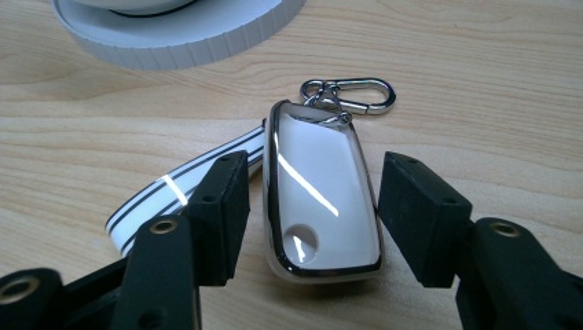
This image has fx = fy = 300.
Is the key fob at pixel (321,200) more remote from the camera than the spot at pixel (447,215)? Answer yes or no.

Yes.

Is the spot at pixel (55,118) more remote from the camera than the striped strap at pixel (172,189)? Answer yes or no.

Yes.

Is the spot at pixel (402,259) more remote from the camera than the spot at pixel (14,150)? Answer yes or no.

No.

